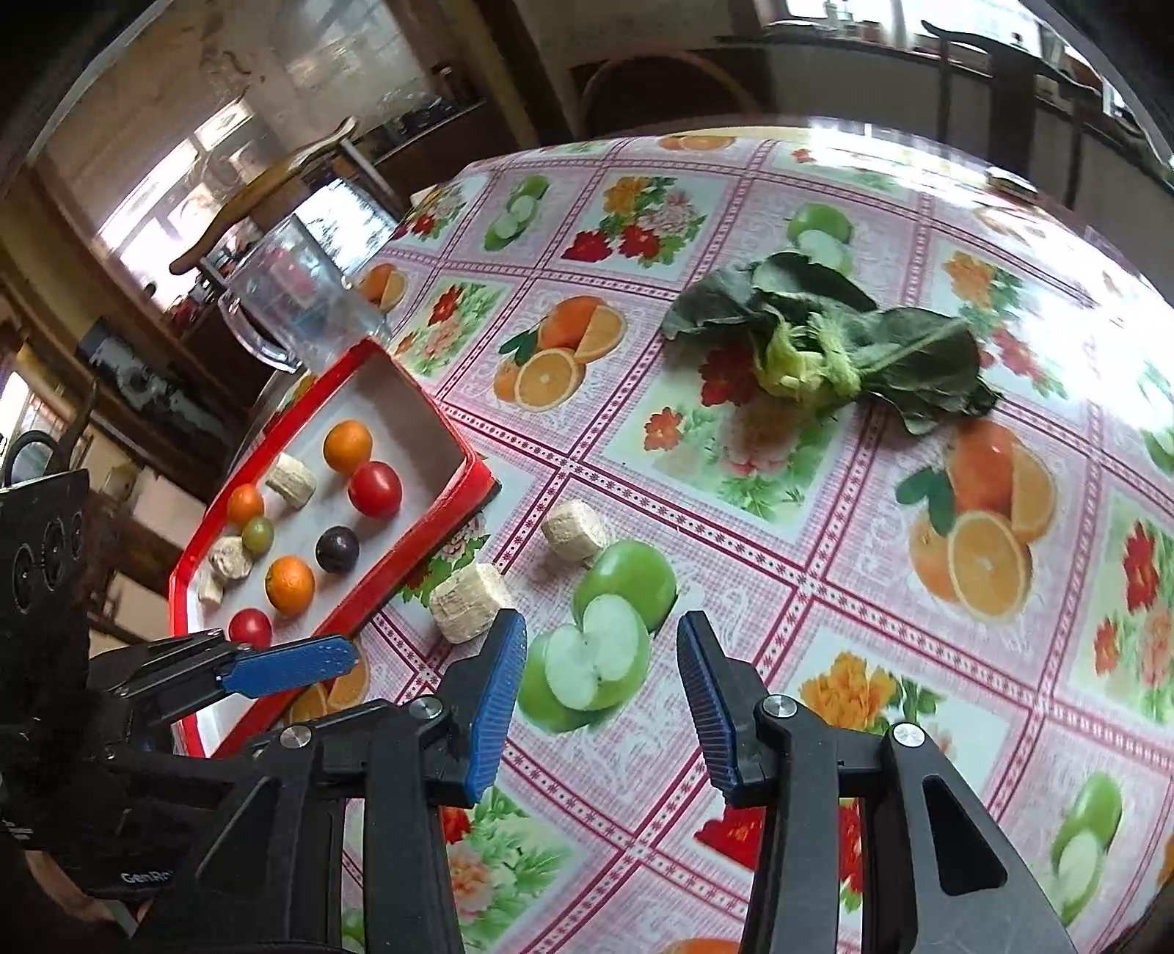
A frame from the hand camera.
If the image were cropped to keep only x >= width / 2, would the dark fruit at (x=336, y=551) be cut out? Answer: yes
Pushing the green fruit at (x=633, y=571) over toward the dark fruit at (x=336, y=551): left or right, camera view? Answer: left
